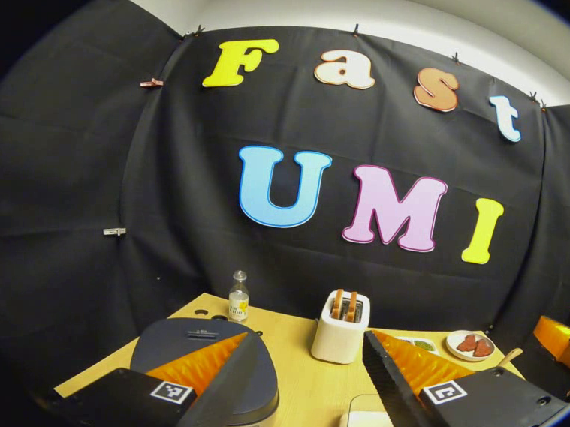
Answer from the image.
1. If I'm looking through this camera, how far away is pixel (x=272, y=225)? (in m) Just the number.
0.820
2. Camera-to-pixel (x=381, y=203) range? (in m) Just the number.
0.769
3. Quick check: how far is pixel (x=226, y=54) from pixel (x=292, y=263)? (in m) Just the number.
1.047
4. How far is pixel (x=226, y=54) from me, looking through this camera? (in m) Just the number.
0.823
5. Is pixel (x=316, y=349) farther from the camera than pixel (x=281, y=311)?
No
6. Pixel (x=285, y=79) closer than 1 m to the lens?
Yes
